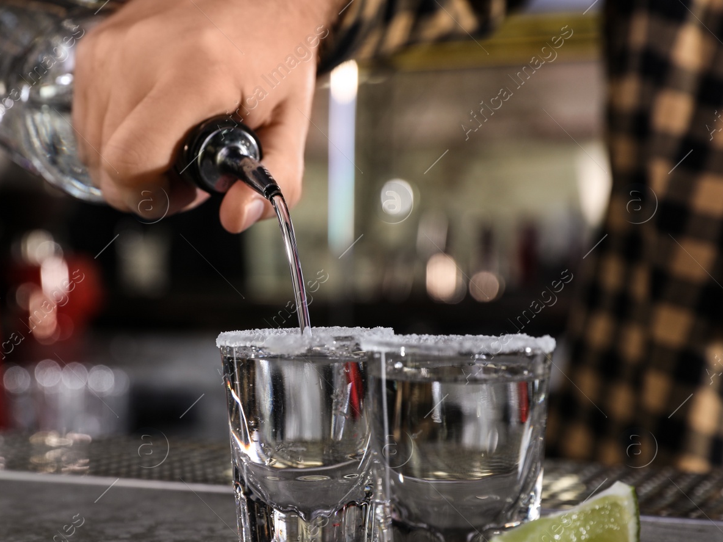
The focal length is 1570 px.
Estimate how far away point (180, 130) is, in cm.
48.2
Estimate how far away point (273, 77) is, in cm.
52.7
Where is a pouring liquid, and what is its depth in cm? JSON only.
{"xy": [292, 260], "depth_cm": 42.0}
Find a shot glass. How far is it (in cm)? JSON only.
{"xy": [454, 458], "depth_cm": 37.1}
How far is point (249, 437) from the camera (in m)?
0.403
